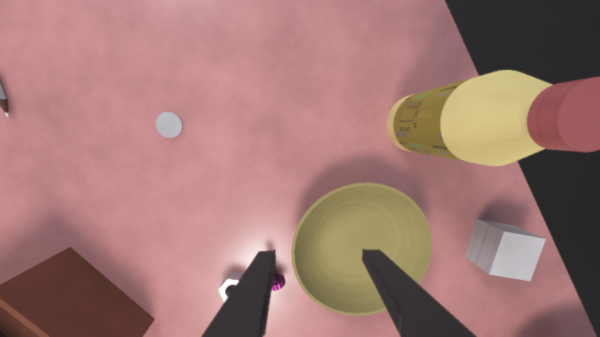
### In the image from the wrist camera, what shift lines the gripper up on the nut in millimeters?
Left by 76 mm, down by 94 mm.

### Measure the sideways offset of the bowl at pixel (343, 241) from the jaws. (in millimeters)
Right by 39 mm.

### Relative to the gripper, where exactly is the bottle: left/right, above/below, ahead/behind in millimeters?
Right by 92 mm, up by 60 mm, forward by 24 mm.

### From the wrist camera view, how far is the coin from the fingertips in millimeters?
~193 mm.

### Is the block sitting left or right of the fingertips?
Right.

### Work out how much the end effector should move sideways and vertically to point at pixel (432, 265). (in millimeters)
Right by 138 mm, down by 92 mm.

